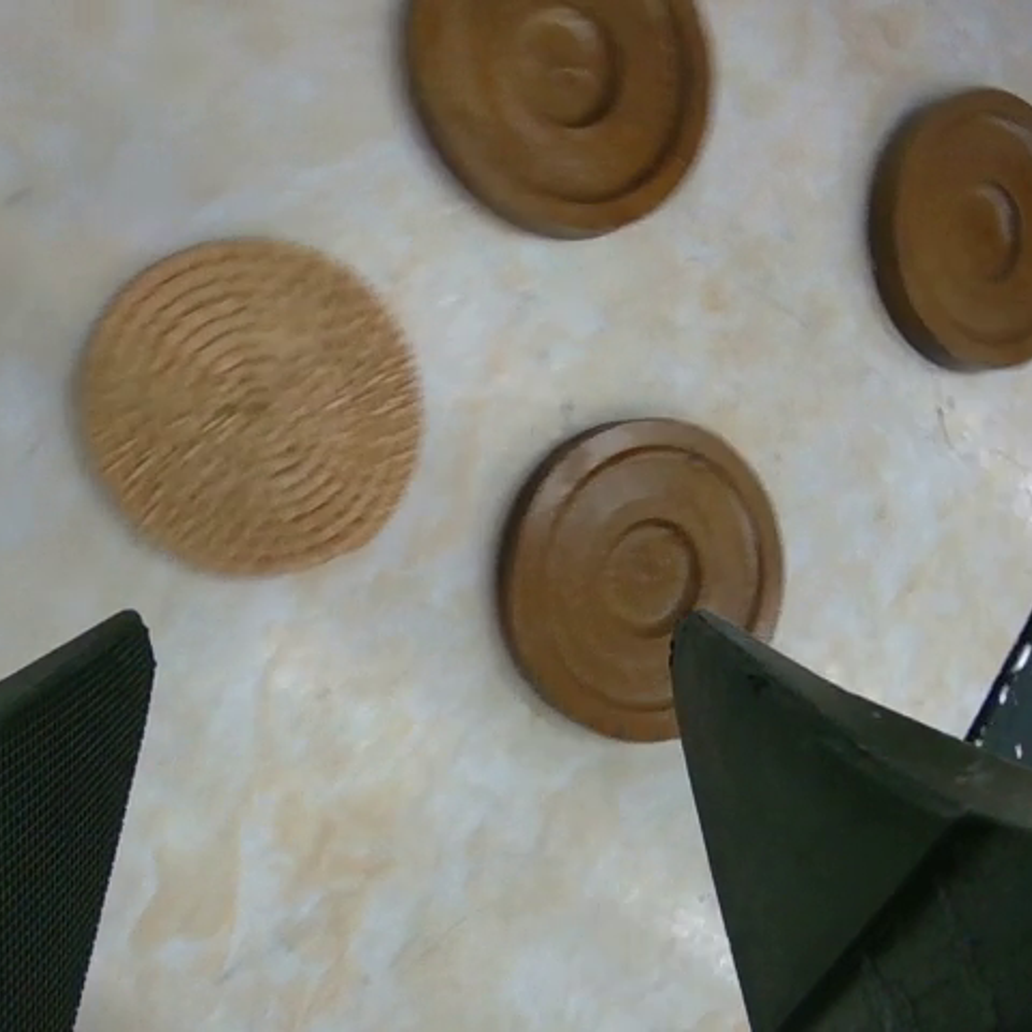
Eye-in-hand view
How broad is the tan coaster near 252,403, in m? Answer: I'd put it at 0.100m.
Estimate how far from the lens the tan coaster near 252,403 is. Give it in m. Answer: Somewhere near 0.267m.
